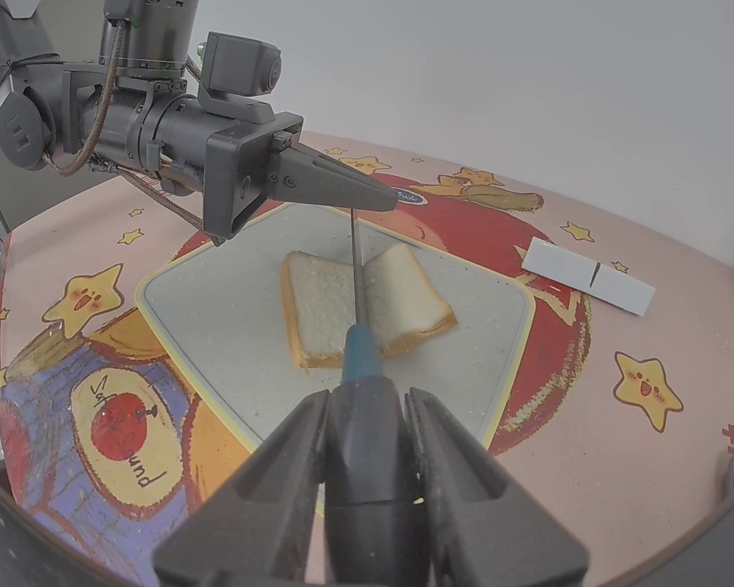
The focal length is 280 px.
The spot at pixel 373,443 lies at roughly 2.7 inches from the camera.
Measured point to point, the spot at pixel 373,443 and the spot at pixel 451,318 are 4.0 inches apart.
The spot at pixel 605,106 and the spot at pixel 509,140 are 5.4 inches apart.
